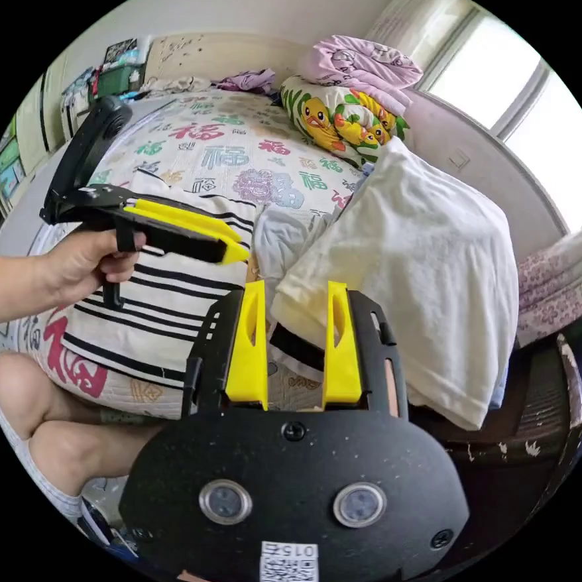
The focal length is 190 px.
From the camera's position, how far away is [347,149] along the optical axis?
2.279 feet

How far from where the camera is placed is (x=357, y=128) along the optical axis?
23.62 inches

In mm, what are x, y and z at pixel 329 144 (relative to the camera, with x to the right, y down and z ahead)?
(166, -652, 672)

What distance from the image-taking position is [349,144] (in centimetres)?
68.6

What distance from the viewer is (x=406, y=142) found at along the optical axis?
690 millimetres

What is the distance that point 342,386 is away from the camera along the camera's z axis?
61 mm

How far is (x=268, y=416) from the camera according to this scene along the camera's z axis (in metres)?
0.049

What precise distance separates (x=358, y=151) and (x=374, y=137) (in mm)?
107

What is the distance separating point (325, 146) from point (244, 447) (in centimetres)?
95.7

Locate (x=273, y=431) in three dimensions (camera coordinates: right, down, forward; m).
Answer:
(-0.005, 0.040, 0.045)

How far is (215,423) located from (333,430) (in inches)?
1.40

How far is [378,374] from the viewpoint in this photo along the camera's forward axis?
64 millimetres

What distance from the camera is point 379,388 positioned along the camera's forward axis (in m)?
0.060

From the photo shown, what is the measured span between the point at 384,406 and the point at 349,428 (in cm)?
1.9

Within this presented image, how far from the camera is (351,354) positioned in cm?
7.2

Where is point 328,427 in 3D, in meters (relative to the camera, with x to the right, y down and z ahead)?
(0.011, 0.040, 0.045)

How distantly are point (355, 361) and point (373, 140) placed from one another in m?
0.994
